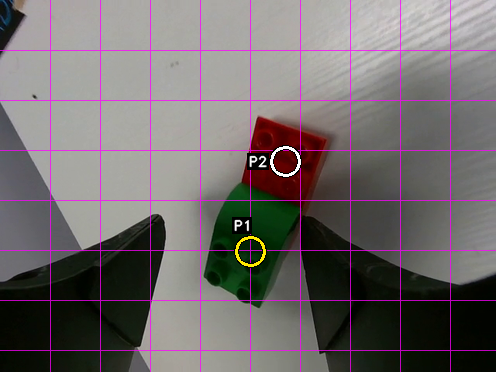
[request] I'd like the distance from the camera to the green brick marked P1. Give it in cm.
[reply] Approx. 13cm
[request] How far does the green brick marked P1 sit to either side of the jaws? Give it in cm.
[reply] 1cm right
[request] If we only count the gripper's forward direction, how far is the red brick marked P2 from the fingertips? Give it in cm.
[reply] Approx. 1cm
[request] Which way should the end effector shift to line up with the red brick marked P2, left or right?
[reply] Right
